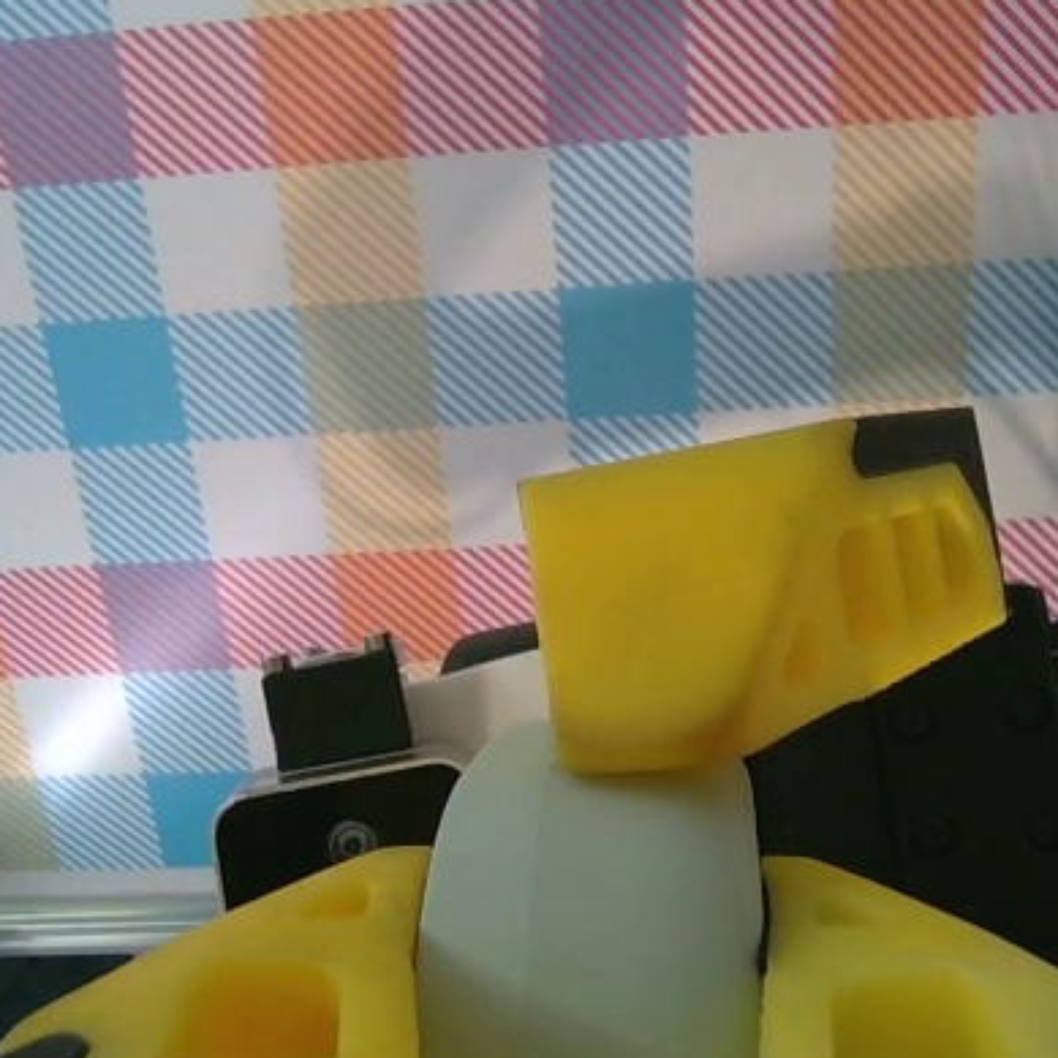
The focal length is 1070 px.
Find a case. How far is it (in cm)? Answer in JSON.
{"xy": [583, 942], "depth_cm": 7.9}
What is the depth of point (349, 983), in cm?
7.0
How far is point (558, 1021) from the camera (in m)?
0.076
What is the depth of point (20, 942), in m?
0.862
